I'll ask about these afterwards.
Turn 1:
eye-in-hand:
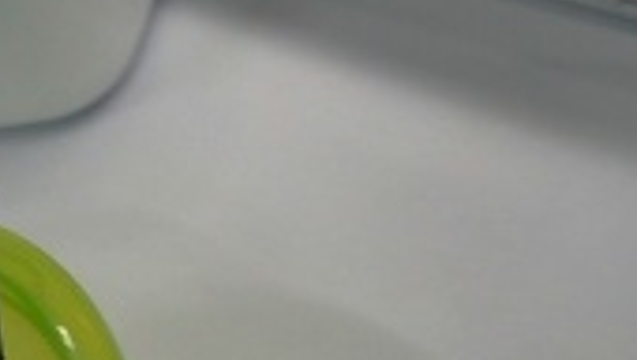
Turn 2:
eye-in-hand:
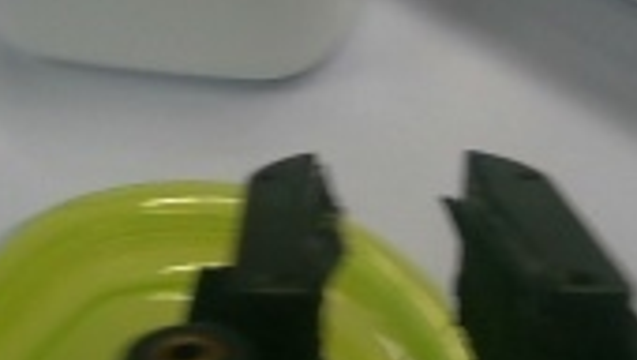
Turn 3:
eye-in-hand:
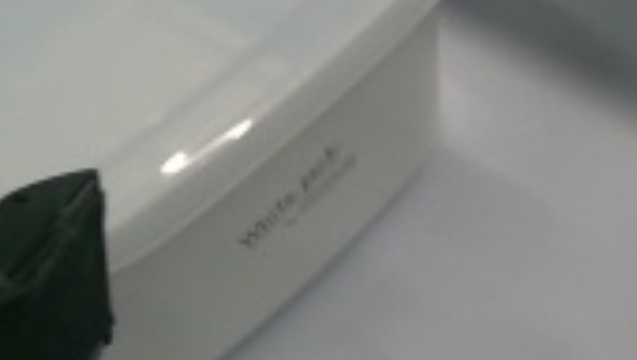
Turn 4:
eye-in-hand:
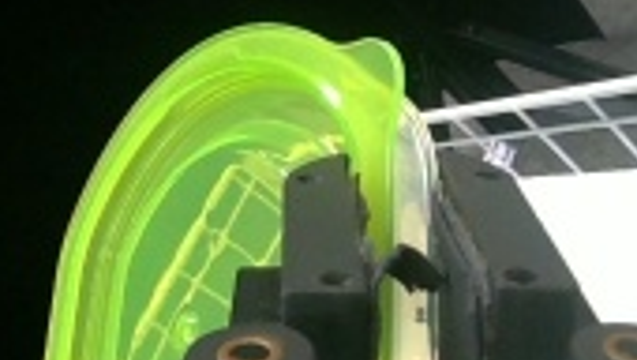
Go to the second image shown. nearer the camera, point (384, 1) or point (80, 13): Point (80, 13)
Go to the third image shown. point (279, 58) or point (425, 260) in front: Point (279, 58)
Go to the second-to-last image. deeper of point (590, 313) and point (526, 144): Point (526, 144)
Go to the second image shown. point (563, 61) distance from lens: 9.6 inches
